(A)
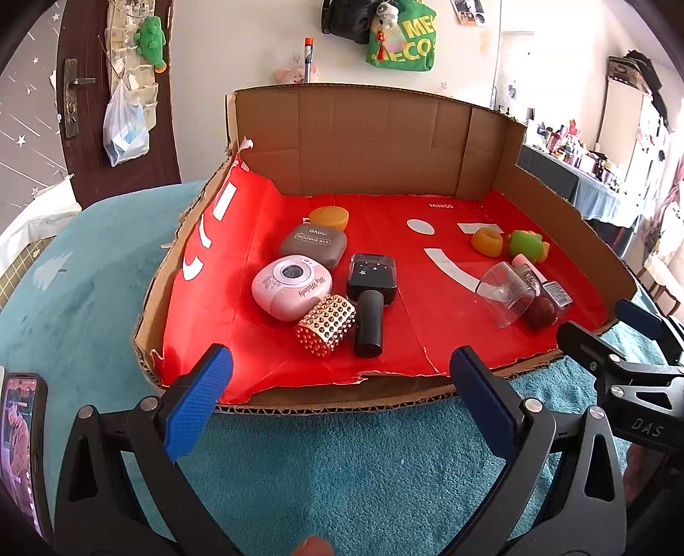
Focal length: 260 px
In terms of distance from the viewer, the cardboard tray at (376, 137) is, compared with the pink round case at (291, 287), farther.
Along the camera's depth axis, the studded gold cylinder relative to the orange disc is closer.
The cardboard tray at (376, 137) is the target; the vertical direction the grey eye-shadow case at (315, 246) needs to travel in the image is up.
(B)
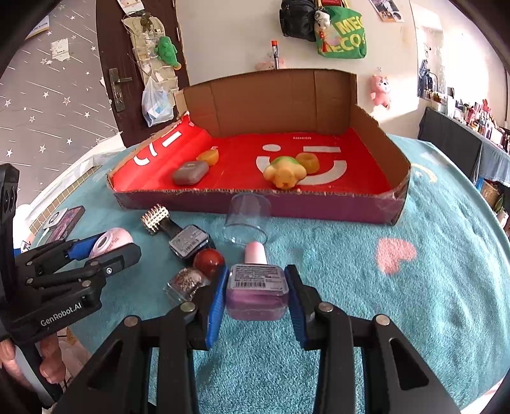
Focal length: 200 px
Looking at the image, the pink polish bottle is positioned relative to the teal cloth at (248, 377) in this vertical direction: up.
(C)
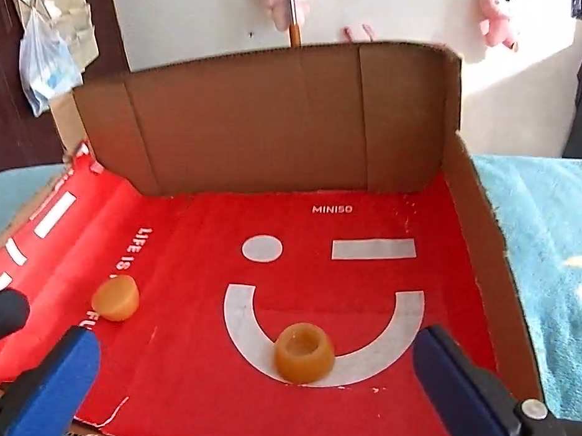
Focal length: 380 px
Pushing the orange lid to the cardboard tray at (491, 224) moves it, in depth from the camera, closer
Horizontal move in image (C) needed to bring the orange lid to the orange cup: right.
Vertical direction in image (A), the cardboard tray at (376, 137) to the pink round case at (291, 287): down.
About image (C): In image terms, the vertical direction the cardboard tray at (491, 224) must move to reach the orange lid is down.
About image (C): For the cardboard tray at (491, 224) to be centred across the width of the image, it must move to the left.
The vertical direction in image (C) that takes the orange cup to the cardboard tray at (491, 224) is up.
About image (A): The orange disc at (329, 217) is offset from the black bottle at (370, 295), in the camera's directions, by 29 millimetres left, 66 millimetres up and 74 millimetres forward.
